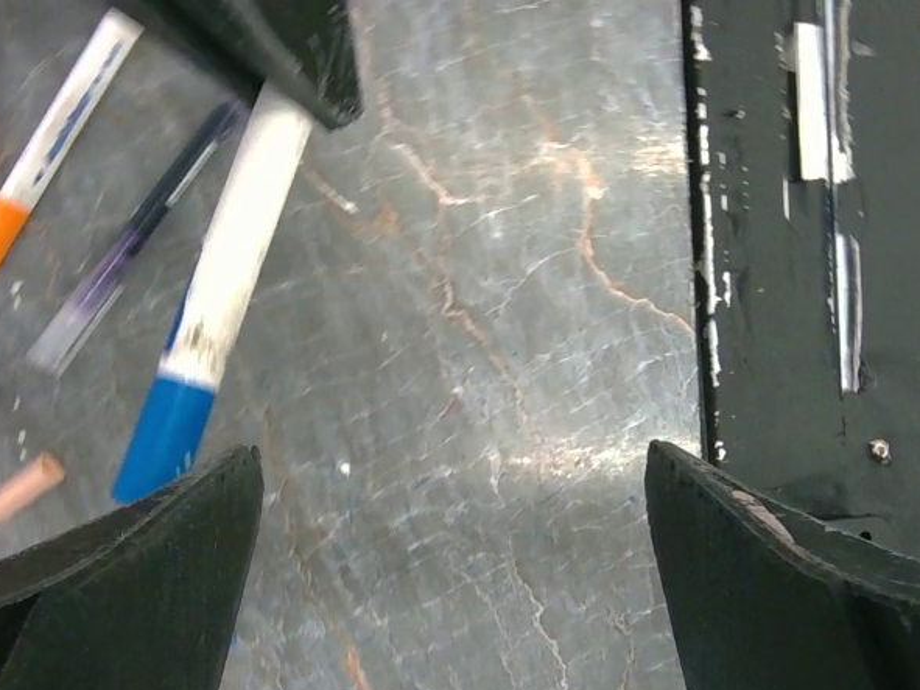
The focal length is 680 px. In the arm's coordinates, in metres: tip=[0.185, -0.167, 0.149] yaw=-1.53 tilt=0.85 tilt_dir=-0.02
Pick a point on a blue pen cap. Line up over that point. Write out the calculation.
Blue pen cap: at (162, 443)
Where the gripper would land: (434, 406)
Gap right in the image ~ -0.066 m
Gap up in the image ~ 0.004 m
Image right, in the arm's axes = (cos(yaw), sin(yaw)) = (cos(-1.53), sin(-1.53)) = (0.041, -0.999)
Image up, in the arm's axes = (-sin(yaw), cos(yaw)) = (0.999, 0.041)
Move = gap right * image right + gap up * image up = -0.066 * (0.041, -0.999) + 0.004 * (0.999, 0.041) = (0.001, 0.066) m
Target = tip + move = (0.185, -0.167) + (0.001, 0.066) = (0.186, -0.101) m
Length of the move = sqrt(0.001**2 + 0.066**2) = 0.066 m
Lined up before moving (within 0.02 m)? 0.066 >= 0.02, so no
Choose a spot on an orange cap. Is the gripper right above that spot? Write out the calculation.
Orange cap: at (7, 217)
Where the gripper would land: (434, 406)
Gap right in the image ~ -0.167 m
Gap up in the image ~ 0.078 m
Image right, in the arm's axes = (cos(yaw), sin(yaw)) = (cos(-1.53), sin(-1.53)) = (0.041, -0.999)
Image up, in the arm's axes = (-sin(yaw), cos(yaw)) = (0.999, 0.041)
Move = gap right * image right + gap up * image up = -0.167 * (0.041, -0.999) + 0.078 * (0.999, 0.041) = (0.071, 0.170) m
Target = tip + move = (0.185, -0.167) + (0.071, 0.170) = (0.256, 0.003) m
Length of the move = sqrt(0.071**2 + 0.170**2) = 0.184 m
Lined up (within 0.02 m)? 0.184 >= 0.02, so no
